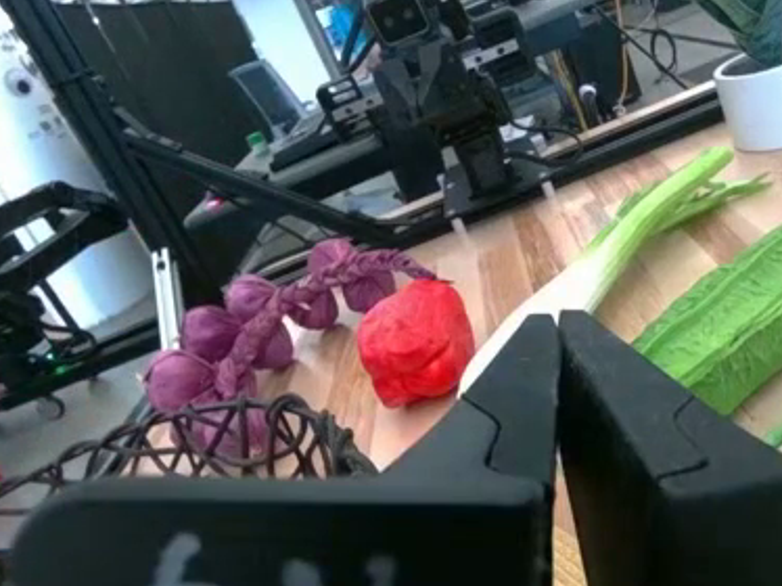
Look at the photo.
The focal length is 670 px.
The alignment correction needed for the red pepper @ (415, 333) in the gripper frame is 6.2cm left and 17.1cm down.
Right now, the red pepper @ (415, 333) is 34.9cm from the gripper tips.
